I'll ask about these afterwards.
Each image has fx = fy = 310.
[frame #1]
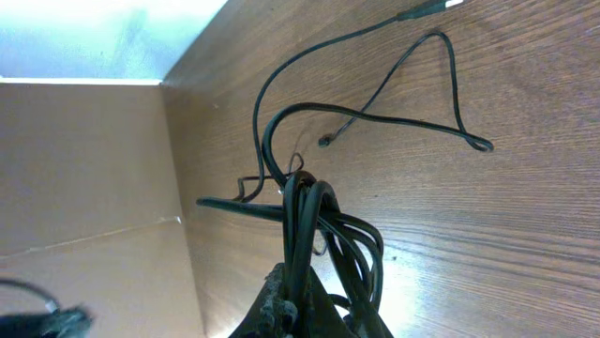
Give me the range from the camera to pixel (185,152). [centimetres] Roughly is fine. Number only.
84
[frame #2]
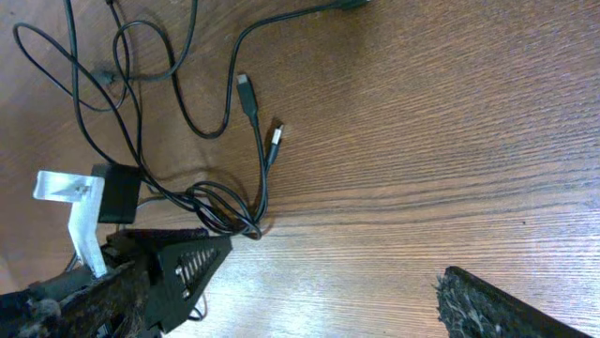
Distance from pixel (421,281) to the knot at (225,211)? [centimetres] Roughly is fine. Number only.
18
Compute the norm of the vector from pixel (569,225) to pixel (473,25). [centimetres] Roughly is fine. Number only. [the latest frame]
12
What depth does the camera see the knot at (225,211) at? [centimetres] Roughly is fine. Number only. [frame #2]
30
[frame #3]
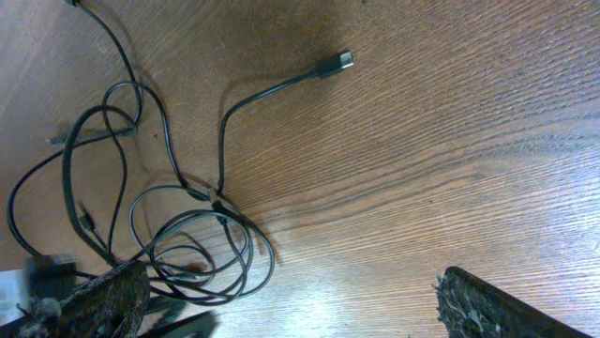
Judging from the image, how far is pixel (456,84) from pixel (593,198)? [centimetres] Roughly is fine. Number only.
9
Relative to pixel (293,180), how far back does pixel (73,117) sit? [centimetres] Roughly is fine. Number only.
10
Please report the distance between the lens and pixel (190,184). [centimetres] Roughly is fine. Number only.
29
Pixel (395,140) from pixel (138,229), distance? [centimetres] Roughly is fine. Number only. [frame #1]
82
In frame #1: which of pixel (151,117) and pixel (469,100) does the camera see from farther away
pixel (151,117)
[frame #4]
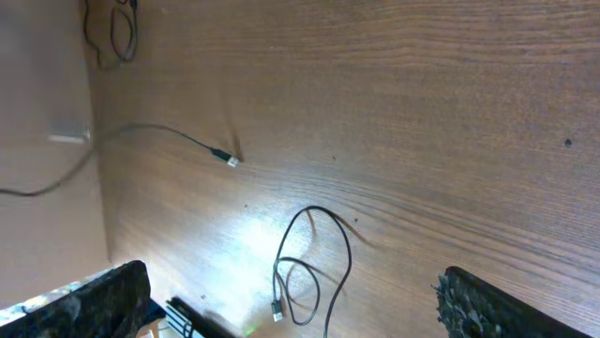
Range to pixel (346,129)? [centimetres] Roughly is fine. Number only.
34
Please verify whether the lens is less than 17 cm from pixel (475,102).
no
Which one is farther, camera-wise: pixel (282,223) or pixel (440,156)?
pixel (282,223)
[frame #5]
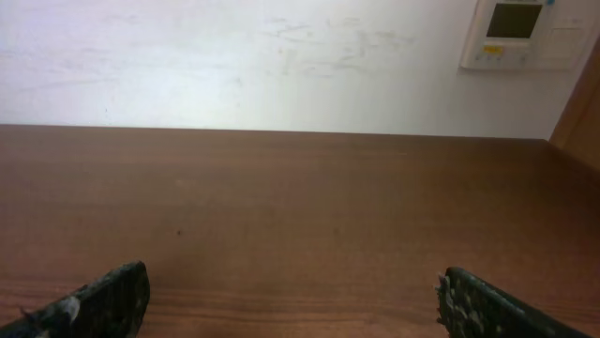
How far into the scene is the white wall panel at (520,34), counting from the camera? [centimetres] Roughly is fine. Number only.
55
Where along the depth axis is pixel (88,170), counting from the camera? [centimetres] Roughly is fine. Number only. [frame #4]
81
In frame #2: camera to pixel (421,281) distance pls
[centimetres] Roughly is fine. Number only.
22
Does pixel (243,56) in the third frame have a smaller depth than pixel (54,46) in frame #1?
yes
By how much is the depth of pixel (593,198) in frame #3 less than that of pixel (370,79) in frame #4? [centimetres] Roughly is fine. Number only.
16
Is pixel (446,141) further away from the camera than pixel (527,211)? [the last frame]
yes
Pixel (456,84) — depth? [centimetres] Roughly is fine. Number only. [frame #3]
17
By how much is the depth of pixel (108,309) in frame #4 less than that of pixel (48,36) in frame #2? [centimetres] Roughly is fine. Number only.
29
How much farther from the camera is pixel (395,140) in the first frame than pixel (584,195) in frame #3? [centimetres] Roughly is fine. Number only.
16
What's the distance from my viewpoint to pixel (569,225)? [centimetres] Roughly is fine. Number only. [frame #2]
17
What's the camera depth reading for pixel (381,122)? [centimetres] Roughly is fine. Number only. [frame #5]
63
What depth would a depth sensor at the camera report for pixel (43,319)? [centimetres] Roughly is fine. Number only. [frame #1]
23
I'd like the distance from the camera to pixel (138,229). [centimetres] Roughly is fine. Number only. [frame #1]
87
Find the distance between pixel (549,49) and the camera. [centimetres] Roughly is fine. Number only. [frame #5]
56
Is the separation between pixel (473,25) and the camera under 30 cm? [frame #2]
yes
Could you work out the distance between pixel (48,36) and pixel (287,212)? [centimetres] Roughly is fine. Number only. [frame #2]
37
